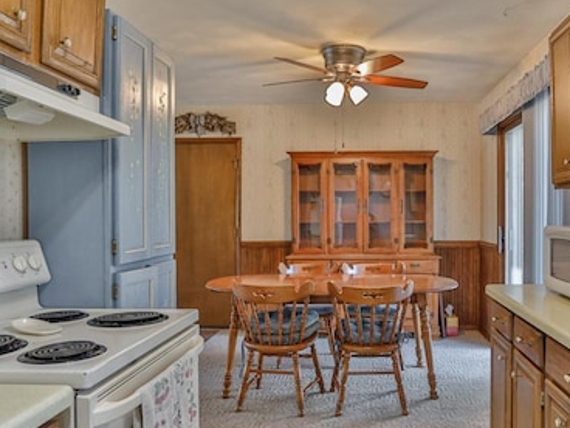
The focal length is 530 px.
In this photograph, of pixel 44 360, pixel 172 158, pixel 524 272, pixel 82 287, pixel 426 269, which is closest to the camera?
pixel 44 360

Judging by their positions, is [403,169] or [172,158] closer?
[172,158]

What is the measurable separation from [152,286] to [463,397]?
2055 mm

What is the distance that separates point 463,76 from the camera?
408 centimetres

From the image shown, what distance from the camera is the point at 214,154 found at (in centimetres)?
540

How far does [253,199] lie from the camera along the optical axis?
536cm

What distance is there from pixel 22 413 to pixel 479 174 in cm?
475

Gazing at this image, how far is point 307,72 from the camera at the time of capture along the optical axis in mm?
4080

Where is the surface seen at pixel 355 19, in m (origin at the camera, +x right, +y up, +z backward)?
(0.41, 1.10, -2.95)

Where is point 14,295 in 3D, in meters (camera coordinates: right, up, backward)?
(-0.89, -0.27, -1.91)

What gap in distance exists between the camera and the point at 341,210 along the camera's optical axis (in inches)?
194

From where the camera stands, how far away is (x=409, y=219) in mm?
4838

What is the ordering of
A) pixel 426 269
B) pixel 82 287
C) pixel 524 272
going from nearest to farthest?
1. pixel 82 287
2. pixel 524 272
3. pixel 426 269

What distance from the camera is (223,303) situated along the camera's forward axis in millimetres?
5351

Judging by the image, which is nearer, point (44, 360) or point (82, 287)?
point (44, 360)

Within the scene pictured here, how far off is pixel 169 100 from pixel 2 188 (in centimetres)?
85

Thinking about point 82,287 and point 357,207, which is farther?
point 357,207

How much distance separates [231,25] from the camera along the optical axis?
124 inches

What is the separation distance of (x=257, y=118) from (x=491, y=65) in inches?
94.4

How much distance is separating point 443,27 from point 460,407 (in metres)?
2.26

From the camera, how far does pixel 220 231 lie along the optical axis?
5.40 meters

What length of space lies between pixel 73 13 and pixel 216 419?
87.0 inches

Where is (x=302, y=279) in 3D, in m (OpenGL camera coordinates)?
(0.13, -0.43, -3.44)
